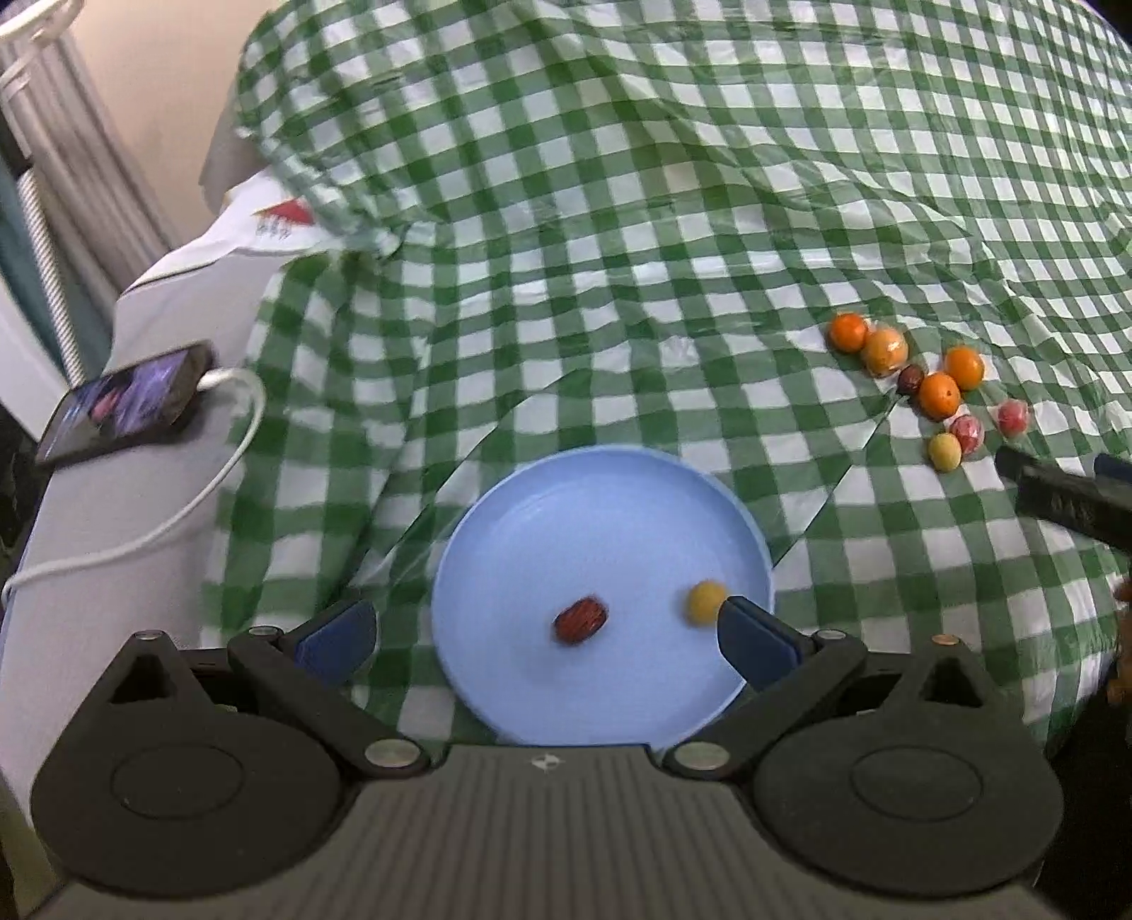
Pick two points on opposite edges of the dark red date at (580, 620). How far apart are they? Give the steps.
Physical size ≈ 3.6 cm
Edge pixels: (554, 637), (606, 605)
Size in pixels = √((606 - 554)² + (637 - 605)²) = 61 px
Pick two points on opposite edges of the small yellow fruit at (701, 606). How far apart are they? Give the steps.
Physical size ≈ 2.9 cm
Edge pixels: (692, 625), (714, 580)
Size in pixels = √((714 - 692)² + (625 - 580)²) = 50 px
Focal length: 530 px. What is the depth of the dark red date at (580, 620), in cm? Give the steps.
Distance = focal length × physical size / size in pixels = 530 × 3.6 / 61 = 31.3 cm
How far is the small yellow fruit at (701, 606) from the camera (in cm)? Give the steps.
Distance = focal length × physical size / size in pixels = 530 × 2.9 / 50 = 30.7 cm
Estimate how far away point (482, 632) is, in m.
0.306
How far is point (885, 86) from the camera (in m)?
0.405
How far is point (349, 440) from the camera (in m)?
0.345
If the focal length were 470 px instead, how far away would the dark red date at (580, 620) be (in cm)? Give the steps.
Distance = focal length × physical size / size in pixels = 470 × 3.6 / 61 = 27.7 cm
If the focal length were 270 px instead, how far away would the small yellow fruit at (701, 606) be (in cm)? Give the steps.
Distance = focal length × physical size / size in pixels = 270 × 2.9 / 50 = 15.7 cm
